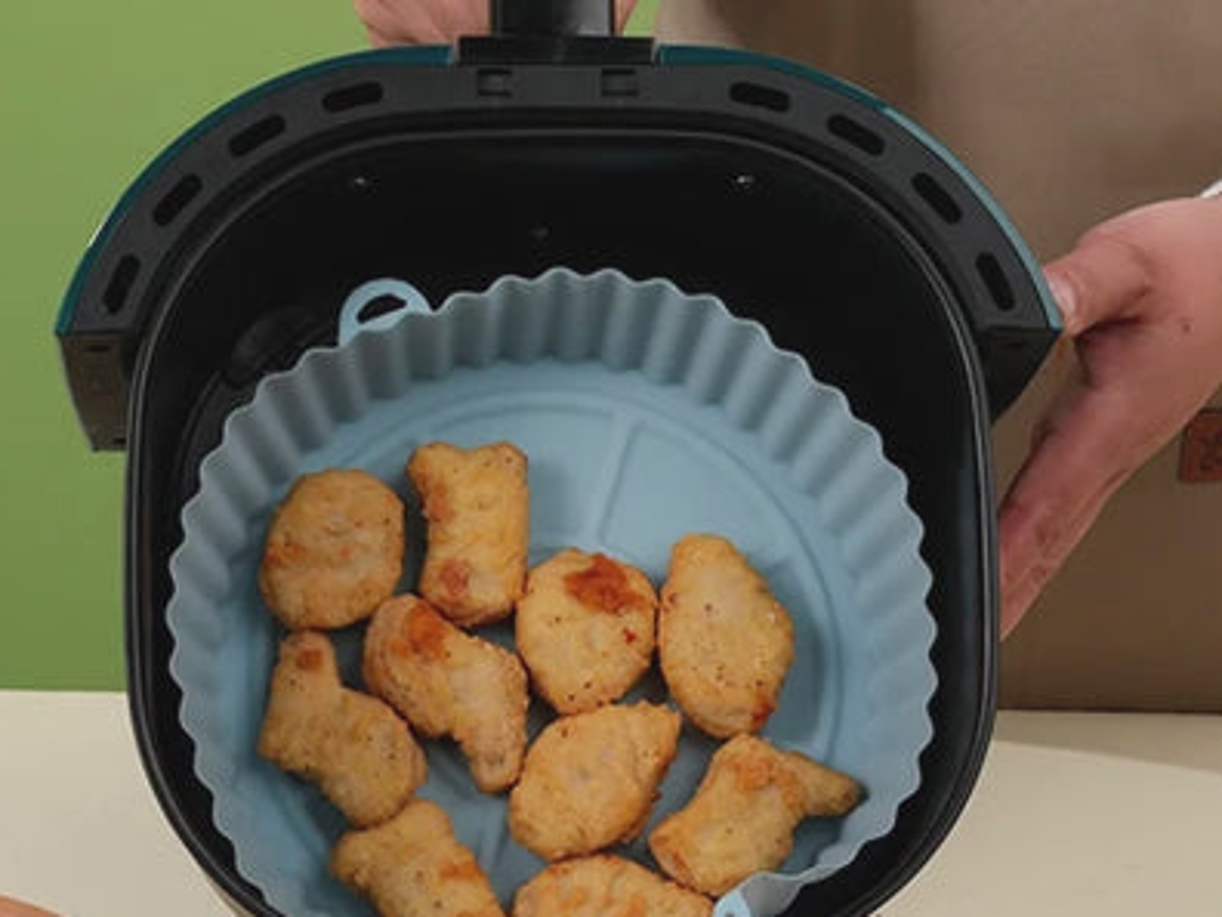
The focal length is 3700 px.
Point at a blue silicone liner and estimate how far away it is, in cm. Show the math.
Location: (600, 483)
Edges: (174, 575), (914, 532)
Size in the image = √((914 − 174)² + (575 − 532)²) = 741 px
True size ≈ 18.5 cm
Distance = focal length × true size / size in the image = 3700 × 18.5 / 741 = 92.4 cm
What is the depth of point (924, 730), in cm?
86.8
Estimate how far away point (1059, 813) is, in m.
1.138
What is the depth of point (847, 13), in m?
1.145
